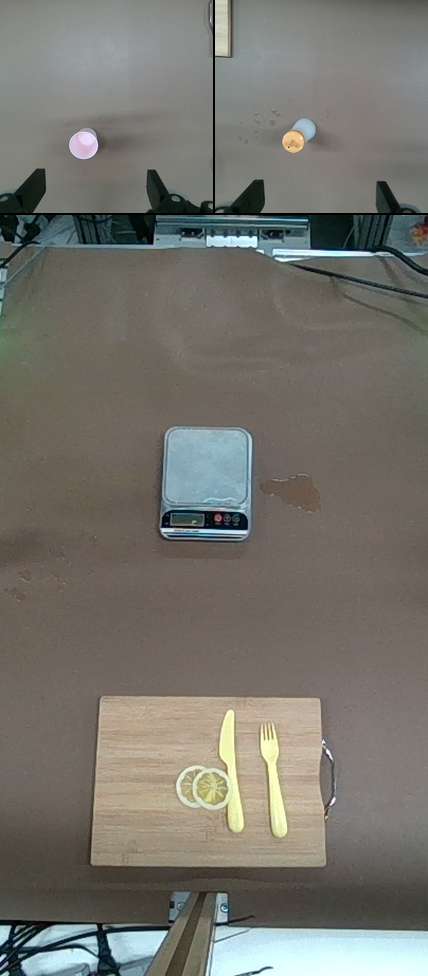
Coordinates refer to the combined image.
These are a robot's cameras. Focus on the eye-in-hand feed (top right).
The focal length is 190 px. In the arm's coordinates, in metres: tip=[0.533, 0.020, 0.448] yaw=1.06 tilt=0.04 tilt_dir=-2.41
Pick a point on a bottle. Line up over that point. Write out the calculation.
Bottle: pixel (299, 136)
Going straight down, the gripper lands at: (335, 119)
Error right in the picture ≈ -0.082 m
Error up in the picture ≈ -0.019 m
Picture right, in the arm's axes = (cos(yaw), sin(yaw)) = (cos(1.06), sin(1.06)) = (0.489, 0.872)
Picture up, in the arm's axes = (-sin(yaw), cos(yaw)) = (-0.872, 0.489)
Move = error right × picture right + error up × picture up = -0.082 × (0.489, 0.872) + (-0.019) × (-0.872, 0.489) = (-0.024, -0.081) m
Target = tip + move = (0.533, 0.020) + (-0.024, -0.081) = (0.509, -0.061) m
Distance to move = √((-0.024)² + (-0.081)²) = 0.084 m
Lined up already (within 0.02 m)? 0.084 ≥ 0.02, so no
